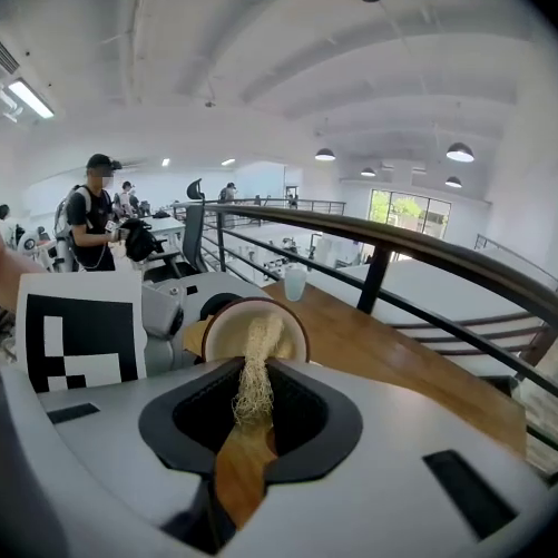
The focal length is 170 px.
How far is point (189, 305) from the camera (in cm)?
13.3
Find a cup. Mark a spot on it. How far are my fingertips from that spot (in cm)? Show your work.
Where the fingertips would meet: at (247, 353), depth ≈ 10.7 cm
Cup: at (295, 280), depth ≈ 58.4 cm
Forward = object depth - fingertip depth = 58.4 - 10.7 = 47.7 cm
Right of the fingertips ≈ 14.0 cm
Down from the fingertips ≈ -3.2 cm
Straight-line distance = √(forward² + right² + down²) = √(47.7² + 14.0² + (-3.2)²) = 49.8 cm
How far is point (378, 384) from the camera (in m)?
0.06
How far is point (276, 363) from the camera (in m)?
0.10
